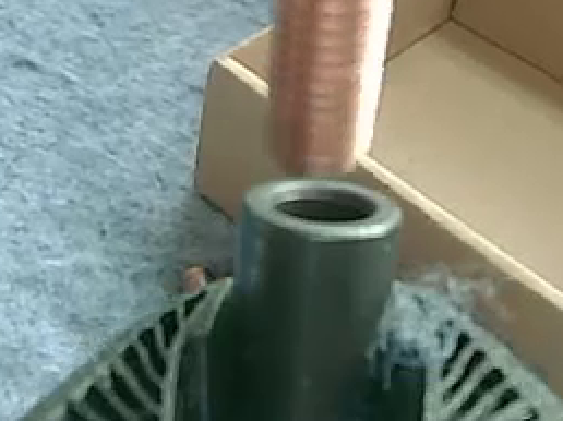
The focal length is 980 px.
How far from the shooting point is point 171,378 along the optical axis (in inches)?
4.05

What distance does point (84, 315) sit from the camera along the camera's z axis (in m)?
0.275

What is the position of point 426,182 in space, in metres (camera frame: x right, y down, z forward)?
(0.049, -0.009, 0.329)

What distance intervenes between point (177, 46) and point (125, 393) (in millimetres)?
271

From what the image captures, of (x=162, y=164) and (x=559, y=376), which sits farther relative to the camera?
(x=162, y=164)

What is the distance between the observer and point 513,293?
9.33 inches

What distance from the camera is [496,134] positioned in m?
0.350

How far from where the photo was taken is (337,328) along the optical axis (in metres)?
0.105

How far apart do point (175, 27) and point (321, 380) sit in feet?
0.921

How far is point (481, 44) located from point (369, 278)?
298 millimetres

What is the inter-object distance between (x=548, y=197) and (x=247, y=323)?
0.795 ft

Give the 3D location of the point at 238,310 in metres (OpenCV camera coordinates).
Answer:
(-0.005, 0.011, 0.111)

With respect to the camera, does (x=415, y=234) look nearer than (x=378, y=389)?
No

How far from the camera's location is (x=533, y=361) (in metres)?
0.244

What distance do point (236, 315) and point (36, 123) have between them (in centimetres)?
22.9

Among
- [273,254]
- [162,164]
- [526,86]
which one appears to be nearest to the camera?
[273,254]

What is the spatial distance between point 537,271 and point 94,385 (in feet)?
0.748

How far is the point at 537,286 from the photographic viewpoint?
0.233m

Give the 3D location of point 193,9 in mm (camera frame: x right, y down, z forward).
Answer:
(-34, -78, 380)

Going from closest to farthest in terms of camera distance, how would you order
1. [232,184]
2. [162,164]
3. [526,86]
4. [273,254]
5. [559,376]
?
[273,254] < [559,376] < [232,184] < [162,164] < [526,86]

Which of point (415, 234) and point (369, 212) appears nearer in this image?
point (369, 212)

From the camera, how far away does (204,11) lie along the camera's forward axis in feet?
1.247

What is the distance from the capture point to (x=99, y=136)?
0.323 meters
